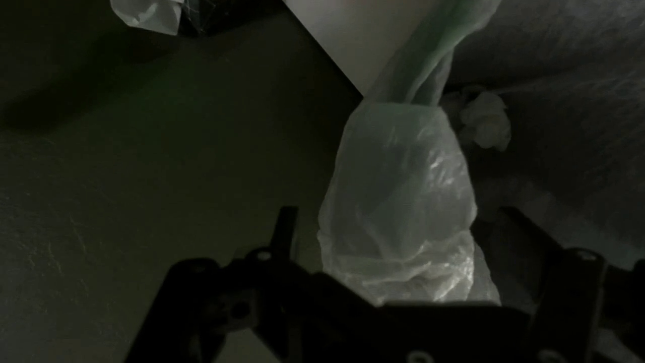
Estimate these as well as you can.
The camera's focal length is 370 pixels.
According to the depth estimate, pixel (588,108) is thirty-two centimetres from the camera.
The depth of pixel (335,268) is sixteen centimetres.
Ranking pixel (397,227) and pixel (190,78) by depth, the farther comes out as pixel (190,78).
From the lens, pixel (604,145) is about thirty-two centimetres away.
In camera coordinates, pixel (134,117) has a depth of forty-seven centimetres.
